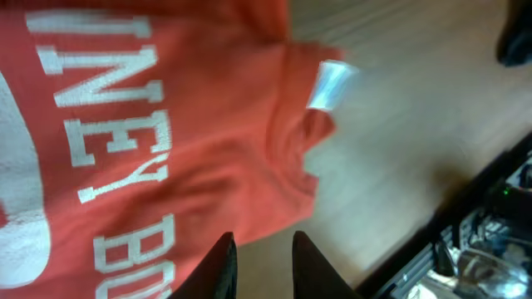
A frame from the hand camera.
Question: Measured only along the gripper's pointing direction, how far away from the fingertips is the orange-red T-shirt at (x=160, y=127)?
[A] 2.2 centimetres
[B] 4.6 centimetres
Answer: B

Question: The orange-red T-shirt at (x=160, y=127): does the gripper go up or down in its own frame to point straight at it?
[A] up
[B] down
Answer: A

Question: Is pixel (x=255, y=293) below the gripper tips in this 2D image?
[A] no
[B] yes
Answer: B

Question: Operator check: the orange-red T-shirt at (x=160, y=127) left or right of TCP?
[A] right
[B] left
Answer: B

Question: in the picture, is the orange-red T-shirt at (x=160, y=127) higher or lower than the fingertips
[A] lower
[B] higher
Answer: B

